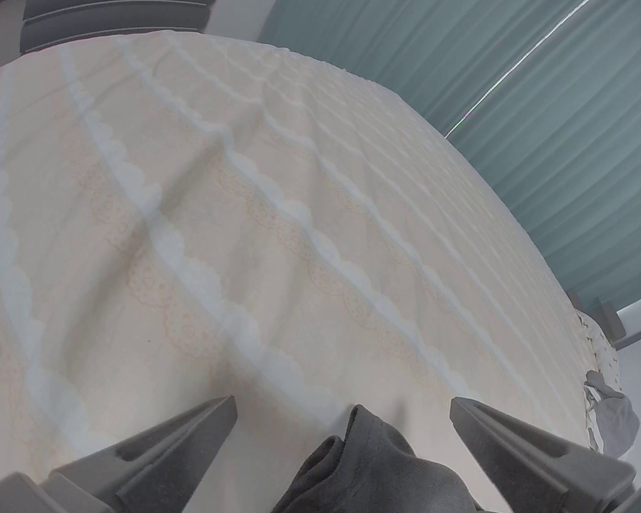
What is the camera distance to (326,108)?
1.033 ft

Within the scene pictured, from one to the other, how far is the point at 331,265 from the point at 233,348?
0.076 meters

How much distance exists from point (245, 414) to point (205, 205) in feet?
0.355

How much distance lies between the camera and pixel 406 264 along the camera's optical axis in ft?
0.609

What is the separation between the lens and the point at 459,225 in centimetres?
31.7

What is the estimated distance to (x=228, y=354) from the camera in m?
0.089

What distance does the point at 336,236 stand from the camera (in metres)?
0.162

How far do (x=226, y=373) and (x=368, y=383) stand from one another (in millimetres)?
72

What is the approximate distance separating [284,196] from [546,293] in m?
0.768

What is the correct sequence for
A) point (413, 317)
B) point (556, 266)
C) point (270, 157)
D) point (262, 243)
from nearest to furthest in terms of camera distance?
point (262, 243) → point (413, 317) → point (270, 157) → point (556, 266)

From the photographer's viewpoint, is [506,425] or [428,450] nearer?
[506,425]

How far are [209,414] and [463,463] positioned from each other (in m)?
0.160

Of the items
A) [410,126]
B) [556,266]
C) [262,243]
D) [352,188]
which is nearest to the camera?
[262,243]

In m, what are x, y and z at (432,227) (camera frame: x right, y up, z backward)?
(0.130, 0.037, -0.256)

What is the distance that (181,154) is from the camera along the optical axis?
0.452 ft

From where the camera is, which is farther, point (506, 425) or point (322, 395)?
point (322, 395)

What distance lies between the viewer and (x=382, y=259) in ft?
0.567

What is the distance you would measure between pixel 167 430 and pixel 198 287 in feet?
0.200

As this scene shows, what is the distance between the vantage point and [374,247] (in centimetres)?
17.6

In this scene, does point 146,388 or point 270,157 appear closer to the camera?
point 146,388

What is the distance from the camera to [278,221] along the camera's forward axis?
0.473 feet

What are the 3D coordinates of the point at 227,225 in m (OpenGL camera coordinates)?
(-0.051, 0.018, -0.126)

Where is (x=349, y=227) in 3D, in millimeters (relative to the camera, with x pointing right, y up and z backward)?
(21, 22, -175)
